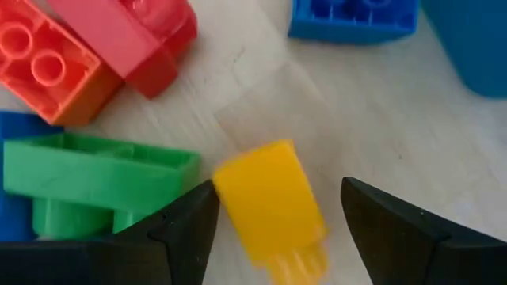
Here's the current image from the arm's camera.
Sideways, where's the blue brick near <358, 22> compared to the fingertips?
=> 1.2 in to the right
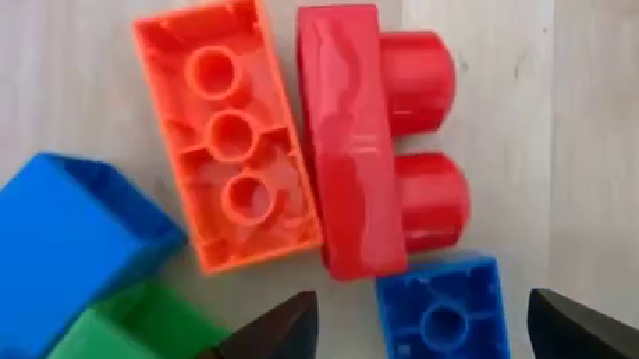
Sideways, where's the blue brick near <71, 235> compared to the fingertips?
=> 3.3 in to the left
